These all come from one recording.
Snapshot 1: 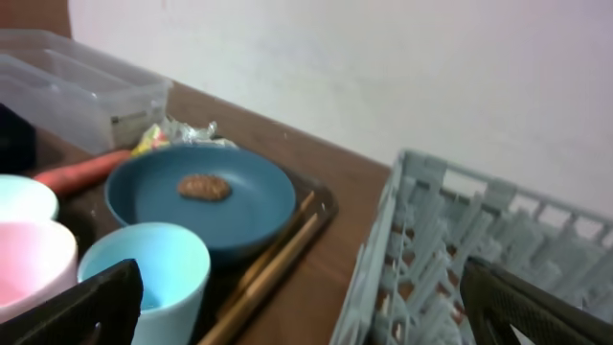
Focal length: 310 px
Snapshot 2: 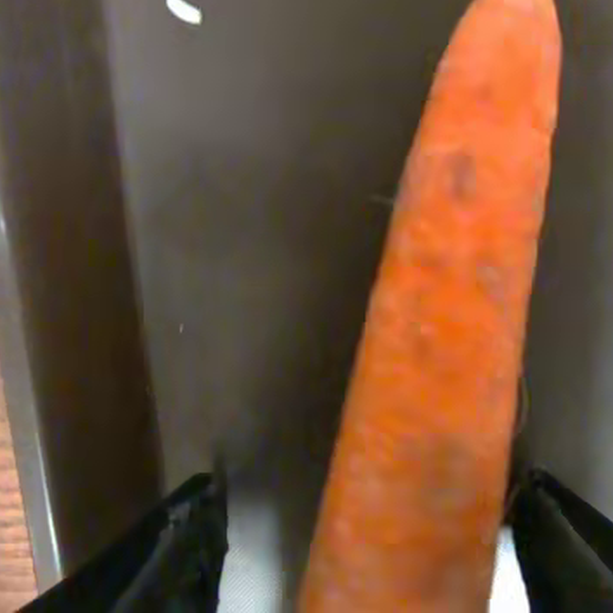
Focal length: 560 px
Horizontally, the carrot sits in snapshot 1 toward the left.
